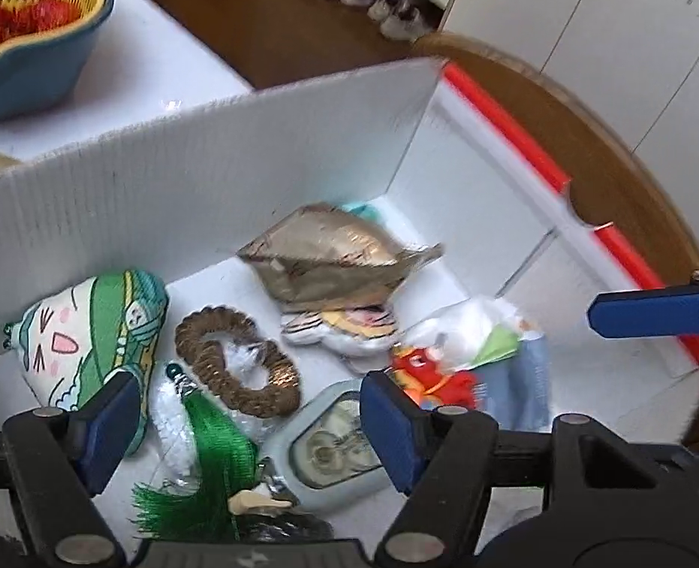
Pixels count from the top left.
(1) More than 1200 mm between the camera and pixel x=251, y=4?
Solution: Yes
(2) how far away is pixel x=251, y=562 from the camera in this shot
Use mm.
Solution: 57 mm from the camera.
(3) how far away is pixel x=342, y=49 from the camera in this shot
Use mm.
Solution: 1846 mm, roughly.
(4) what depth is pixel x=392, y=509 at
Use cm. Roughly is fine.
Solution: I'd say 25 cm.
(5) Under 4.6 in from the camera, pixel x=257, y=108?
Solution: No
